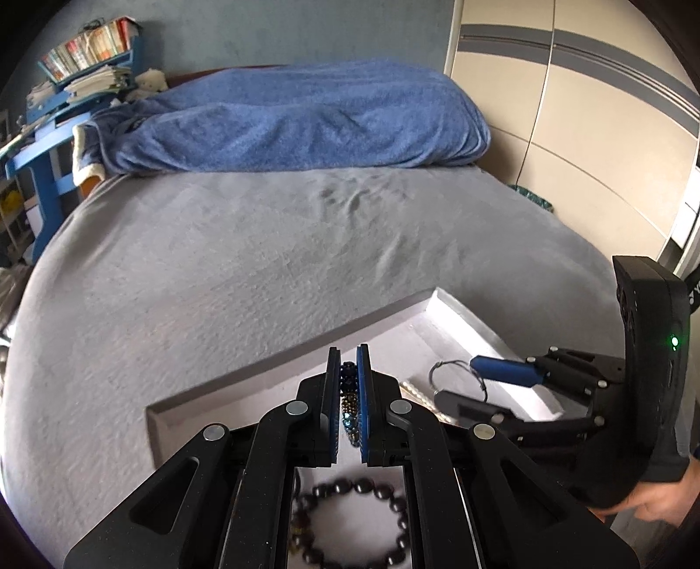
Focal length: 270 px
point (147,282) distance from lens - 0.278 m
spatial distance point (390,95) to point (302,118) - 0.327 m
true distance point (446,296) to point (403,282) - 0.080 m
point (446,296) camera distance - 0.265 m
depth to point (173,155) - 0.549 m
